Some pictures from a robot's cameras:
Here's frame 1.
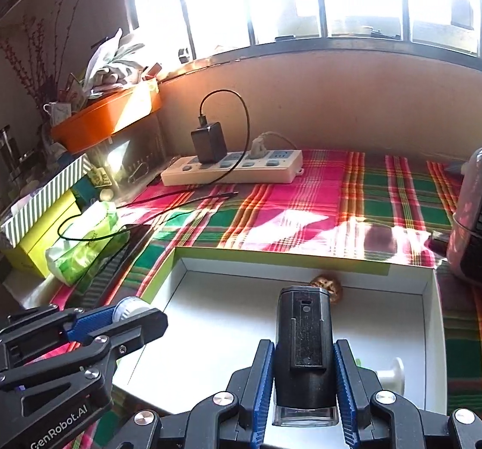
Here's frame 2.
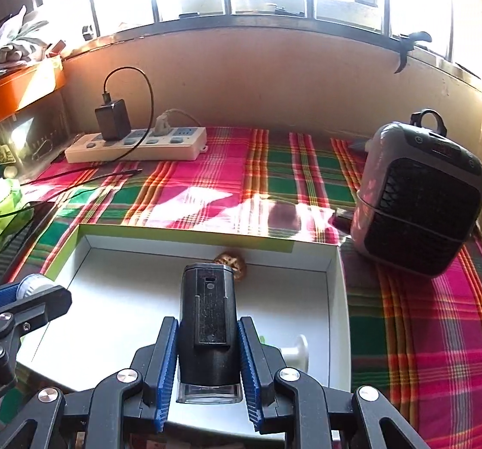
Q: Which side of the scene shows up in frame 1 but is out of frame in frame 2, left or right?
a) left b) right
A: a
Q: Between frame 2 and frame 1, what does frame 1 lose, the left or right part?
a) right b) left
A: a
